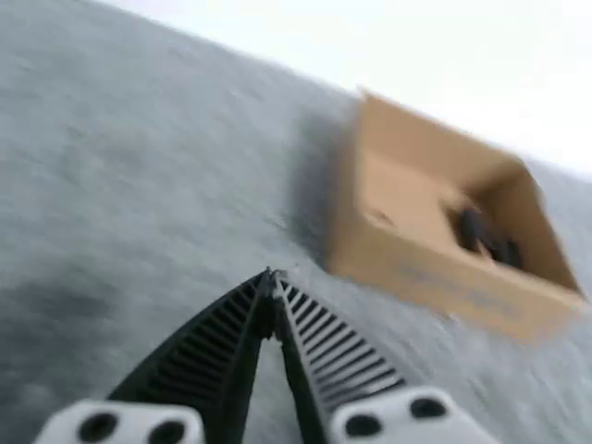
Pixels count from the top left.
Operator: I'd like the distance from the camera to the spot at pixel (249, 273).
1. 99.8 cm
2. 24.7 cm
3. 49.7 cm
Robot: 2
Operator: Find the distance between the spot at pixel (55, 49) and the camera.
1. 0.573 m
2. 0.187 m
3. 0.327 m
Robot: 3
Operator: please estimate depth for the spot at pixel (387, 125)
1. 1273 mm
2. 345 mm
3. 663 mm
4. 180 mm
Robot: 2
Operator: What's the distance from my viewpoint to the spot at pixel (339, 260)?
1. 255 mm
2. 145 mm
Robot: 1
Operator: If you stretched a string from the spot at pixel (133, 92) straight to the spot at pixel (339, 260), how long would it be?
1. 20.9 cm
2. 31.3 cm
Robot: 1
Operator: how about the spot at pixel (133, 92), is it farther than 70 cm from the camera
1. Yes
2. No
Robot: 2
